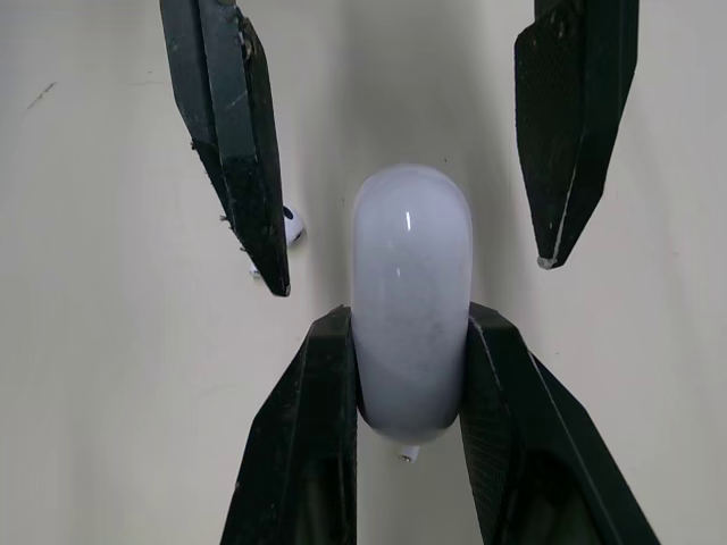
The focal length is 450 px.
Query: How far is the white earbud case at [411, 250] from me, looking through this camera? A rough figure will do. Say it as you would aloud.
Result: Seven centimetres
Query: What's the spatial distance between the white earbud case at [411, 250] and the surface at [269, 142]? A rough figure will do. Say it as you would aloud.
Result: Four centimetres
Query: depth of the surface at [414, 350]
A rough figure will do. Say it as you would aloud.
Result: Seven centimetres
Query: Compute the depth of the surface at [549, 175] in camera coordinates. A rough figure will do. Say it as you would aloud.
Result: Ten centimetres
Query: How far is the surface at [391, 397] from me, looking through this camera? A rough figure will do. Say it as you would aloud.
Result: Eight centimetres
